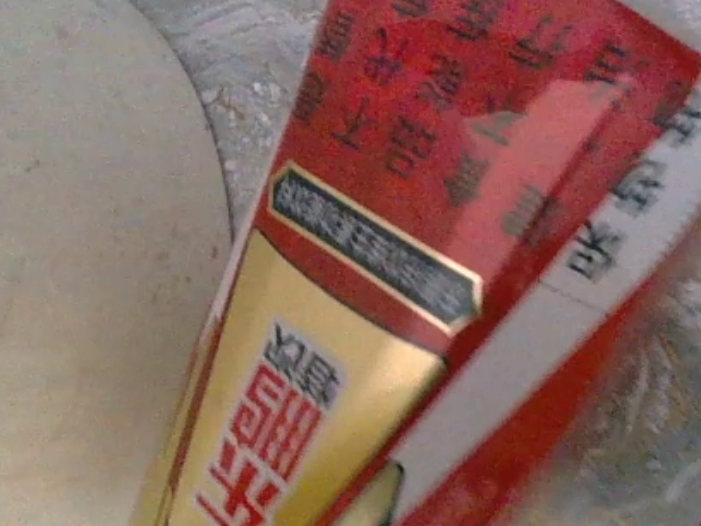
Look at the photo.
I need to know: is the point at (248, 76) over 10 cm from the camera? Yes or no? yes
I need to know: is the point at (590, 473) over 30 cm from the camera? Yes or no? no
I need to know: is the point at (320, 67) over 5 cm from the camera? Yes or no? yes
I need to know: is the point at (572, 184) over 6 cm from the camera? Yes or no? yes
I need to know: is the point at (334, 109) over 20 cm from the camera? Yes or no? no
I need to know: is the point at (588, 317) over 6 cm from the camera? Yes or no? yes
